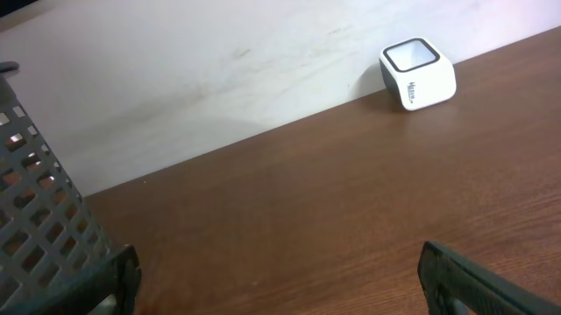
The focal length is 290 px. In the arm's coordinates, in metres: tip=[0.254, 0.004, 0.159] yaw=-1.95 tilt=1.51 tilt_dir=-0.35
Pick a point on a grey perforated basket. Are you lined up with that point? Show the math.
Grey perforated basket: at (55, 241)
Spot straight below the gripper: below the image
Offset right in the image: about -0.270 m
Offset up in the image: about 0.143 m
Image right, in the arm's axes = (cos(yaw), sin(yaw)) = (cos(-1.95), sin(-1.95)) = (-0.370, -0.929)
Image up, in the arm's axes = (-sin(yaw), cos(yaw)) = (0.929, -0.370)
Move = offset right * image right + offset up * image up = -0.270 * (-0.370, -0.929) + 0.143 * (0.929, -0.370) = (0.233, 0.198) m
Target = tip + move = (0.254, 0.004) + (0.233, 0.198) = (0.487, 0.202) m
Distance to move = sqrt(0.233^2 + 0.198^2) = 0.306 m
Lined up (within 0.02 m)? 0.306 >= 0.02, so no
